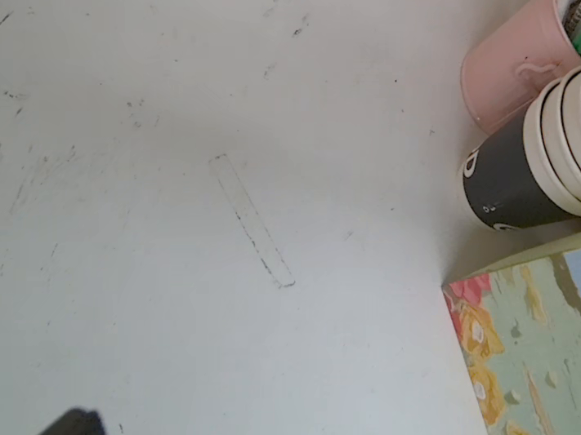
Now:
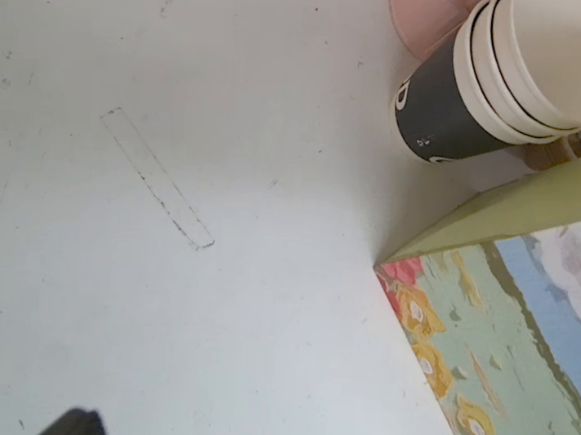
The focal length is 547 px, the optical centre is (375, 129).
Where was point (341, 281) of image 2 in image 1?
[405, 334]
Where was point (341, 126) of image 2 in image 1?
[412, 187]
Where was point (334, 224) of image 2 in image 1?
[401, 279]
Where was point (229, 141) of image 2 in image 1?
[313, 192]
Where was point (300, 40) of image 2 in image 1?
[380, 107]
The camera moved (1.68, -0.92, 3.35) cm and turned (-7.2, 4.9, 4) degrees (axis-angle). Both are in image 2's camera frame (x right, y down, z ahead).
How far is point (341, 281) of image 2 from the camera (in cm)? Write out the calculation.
Same point in image 1: (405, 334)
Lens distortion: small, but non-square pixels can throw off triangulation
Depth by eye ≈ 34.1 cm
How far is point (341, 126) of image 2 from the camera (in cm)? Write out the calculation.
Same point in image 1: (412, 187)
Lens distortion: small
With the camera's turn undone = (412, 187) rotated by (7.2, -4.9, -4) degrees = (367, 117)
Shift in x = 367 - 341 = 26 px
Pixels from centre = 367 - 375 = -8 px
Depth = (focal length * move right - pixels from centre * move ahead) / shift = (547 * 1.68 - (-8) * 3.35) / 26 = (918.96 - (-26.8)) / 26 = 945.76 / 26 = 36.4 cm
